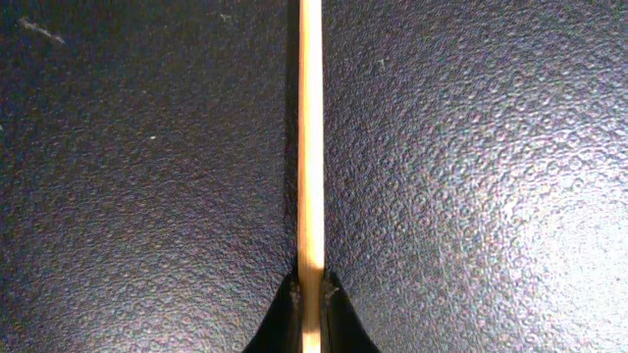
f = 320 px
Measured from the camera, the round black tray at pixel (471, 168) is 0.092 m away.
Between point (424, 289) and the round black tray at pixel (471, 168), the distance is 0.039 m.
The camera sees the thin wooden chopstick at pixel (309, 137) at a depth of 0.088 m.
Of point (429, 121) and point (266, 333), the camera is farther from point (429, 121).
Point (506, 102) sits 0.088 m from the camera.
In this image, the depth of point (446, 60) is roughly 0.086 m.
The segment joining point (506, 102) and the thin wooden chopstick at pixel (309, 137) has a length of 0.056 m.
